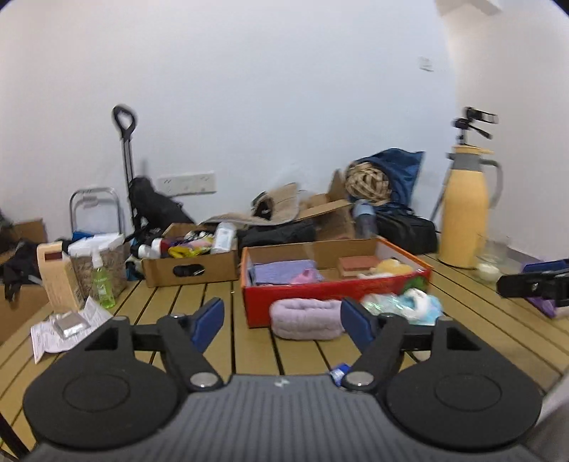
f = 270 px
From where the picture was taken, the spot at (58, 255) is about 380 millimeters away.
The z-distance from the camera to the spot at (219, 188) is 1118 millimeters.
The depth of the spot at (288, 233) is 680 millimeters.
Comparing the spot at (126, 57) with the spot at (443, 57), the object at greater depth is the spot at (443, 57).
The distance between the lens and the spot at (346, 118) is 1134 millimeters.
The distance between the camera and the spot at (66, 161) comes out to 932 millimeters.
